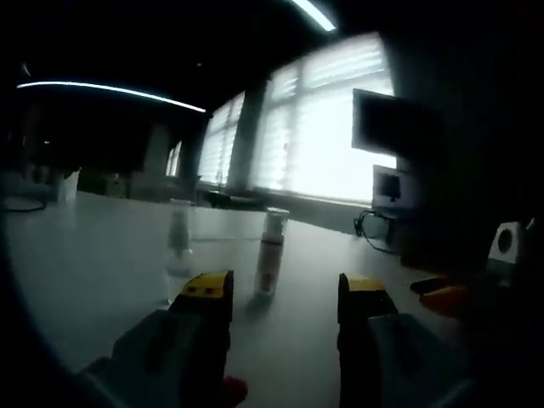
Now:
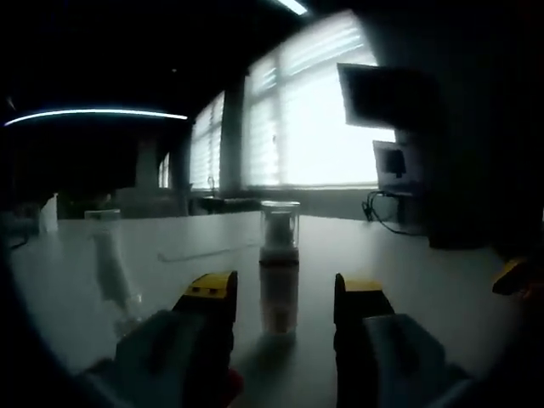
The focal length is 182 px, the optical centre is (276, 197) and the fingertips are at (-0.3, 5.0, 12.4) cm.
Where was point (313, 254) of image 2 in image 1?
[306, 259]
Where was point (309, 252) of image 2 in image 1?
[303, 256]
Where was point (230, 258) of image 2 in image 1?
[229, 250]
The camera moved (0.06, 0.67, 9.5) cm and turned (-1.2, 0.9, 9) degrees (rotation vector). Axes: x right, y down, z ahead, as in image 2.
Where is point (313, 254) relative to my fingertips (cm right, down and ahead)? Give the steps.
Same point in image 1: (306, 259)
Lens distortion: small
Corrected for the turn = (306, 259) rotated by (1.2, -0.9, -9) degrees = (312, 249)
Shift in y = 249 - 254 = -5 px, too small to triangulate
Depth by eye ≈ 35.6 cm
Right of the camera ≈ 7.5 cm
Down from the camera ≈ 11.7 cm
Offset = (right, down, depth) - fingertips = (7.5, 11.7, 35.6) - (-0.3, 5.0, 12.4) = (7.8, 6.7, 23.2) cm
Between the fingers? no
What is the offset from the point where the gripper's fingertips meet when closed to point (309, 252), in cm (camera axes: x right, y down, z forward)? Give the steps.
Same point in image 1: (303, 256)
Lens distortion: small
Corrected for the turn = (303, 256) rotated by (1.2, -0.9, -9) degrees = (308, 247)
Shift in y = 247 - 252 = -5 px, too small to triangulate
Depth by eye ≈ 37.4 cm
Right of the camera ≈ 7.1 cm
Down from the camera ≈ 11.7 cm
Offset = (right, down, depth) - fingertips = (7.1, 11.7, 37.4) - (-0.3, 5.0, 12.4) = (7.4, 6.7, 25.0) cm
Between the fingers? no
